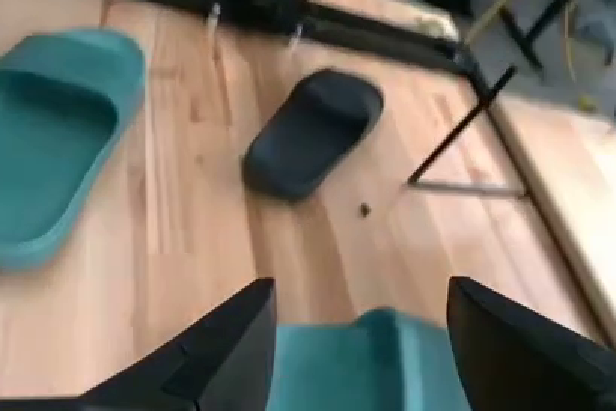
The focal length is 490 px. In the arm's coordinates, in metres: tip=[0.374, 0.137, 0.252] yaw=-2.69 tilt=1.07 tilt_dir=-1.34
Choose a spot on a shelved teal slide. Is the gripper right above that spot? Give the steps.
Shelved teal slide: at (64, 83)
Spot straight below the gripper: below the picture
Offset right in the picture: about -0.147 m
Offset up in the picture: about 0.263 m
Picture right, in the arm's axes = (cos(yaw), sin(yaw)) = (cos(-2.69), sin(-2.69)) = (-0.900, -0.436)
Picture up, in the arm's axes = (-sin(yaw), cos(yaw)) = (0.436, -0.900)
Move = offset right * picture right + offset up * picture up = -0.147 * (-0.900, -0.436) + 0.263 * (0.436, -0.900) = (0.247, -0.173) m
Target = tip + move = (0.374, 0.137) + (0.247, -0.173) = (0.621, -0.036) m
Distance to move = sqrt(0.247^2 + (-0.173)^2) = 0.302 m
Lined up (within 0.02 m)? 0.302 >= 0.02, so no
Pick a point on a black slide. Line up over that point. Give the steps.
Black slide: at (324, 119)
Spot straight below the gripper: below the picture
Offset right in the picture: about 0.089 m
Offset up in the picture: about 0.362 m
Picture right, in the arm's axes = (cos(yaw), sin(yaw)) = (cos(-2.69), sin(-2.69)) = (-0.900, -0.436)
Picture up, in the arm's axes = (-sin(yaw), cos(yaw)) = (0.436, -0.900)
Move = offset right * picture right + offset up * picture up = 0.089 * (-0.900, -0.436) + 0.362 * (0.436, -0.900) = (0.078, -0.365) m
Target = tip + move = (0.374, 0.137) + (0.078, -0.365) = (0.452, -0.228) m
Distance to move = sqrt(0.078^2 + (-0.365)^2) = 0.373 m
Already lined up (within 0.02 m)? 0.373 >= 0.02, so no
